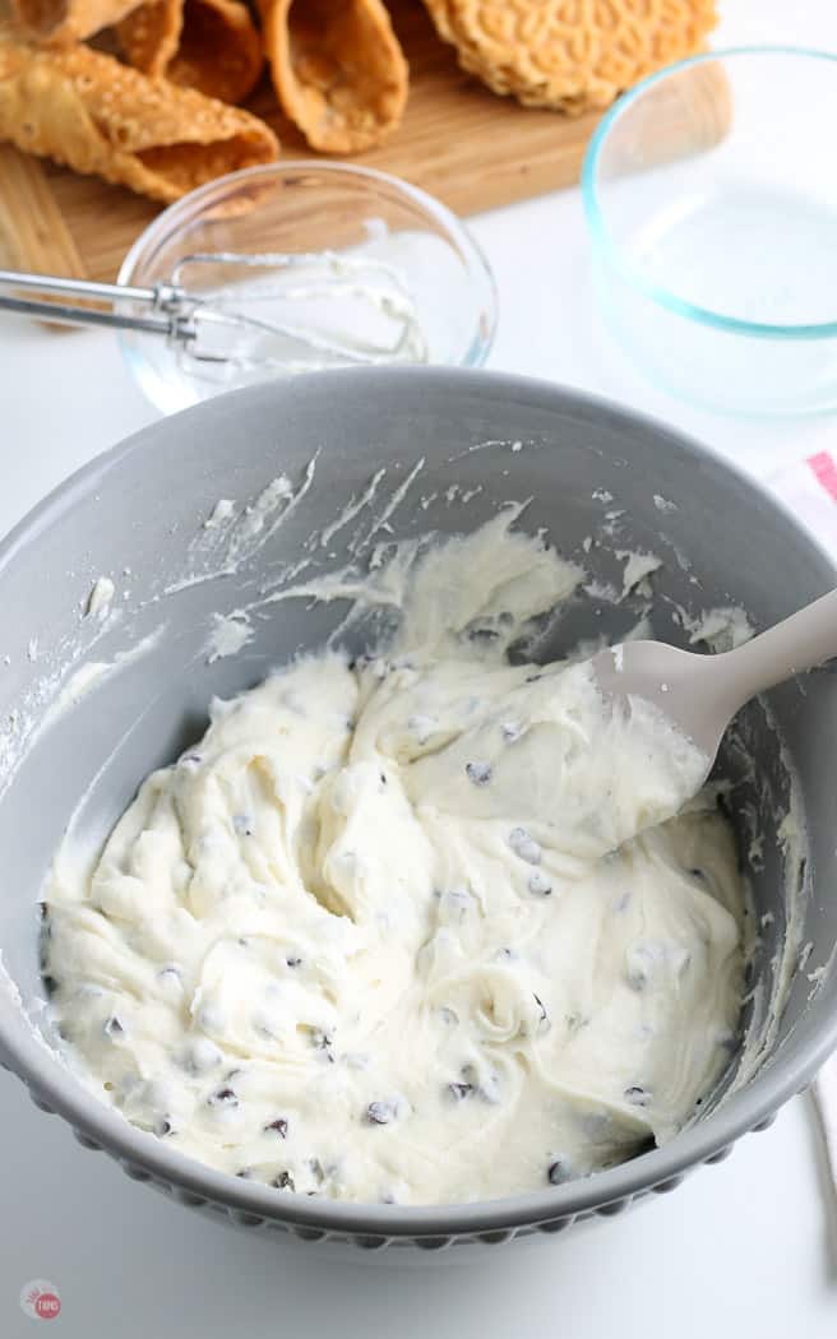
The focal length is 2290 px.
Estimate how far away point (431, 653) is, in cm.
75.8
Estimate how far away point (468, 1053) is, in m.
0.674
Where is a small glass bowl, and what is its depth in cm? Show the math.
Position in the image: (313, 279)
Opposite edges: (123, 283), (486, 264)
Size in the image = √((486 - 123)² + (283 - 264)²) = 363 px
Actual size ≈ 13.5 cm
Depth = focal length × actual size / size in the image = 2290 × 13.5 / 363 = 85.2 cm
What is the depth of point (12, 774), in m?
0.684
